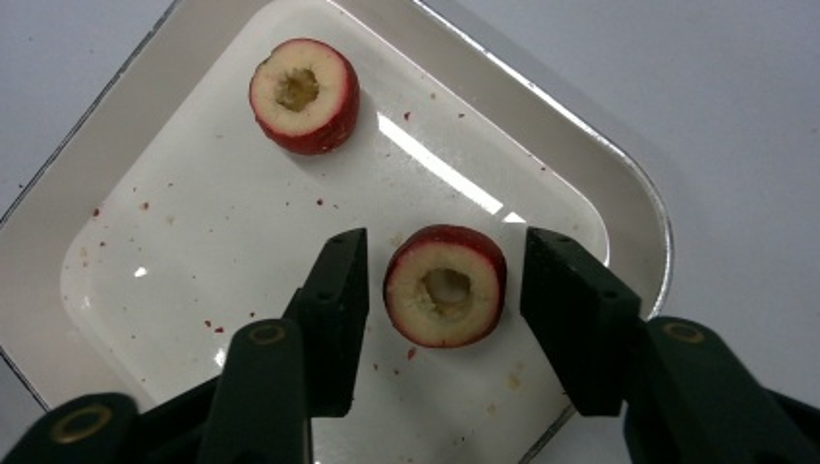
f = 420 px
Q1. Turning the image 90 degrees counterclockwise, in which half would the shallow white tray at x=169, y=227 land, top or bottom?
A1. bottom

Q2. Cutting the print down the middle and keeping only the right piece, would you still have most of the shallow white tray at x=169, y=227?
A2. no

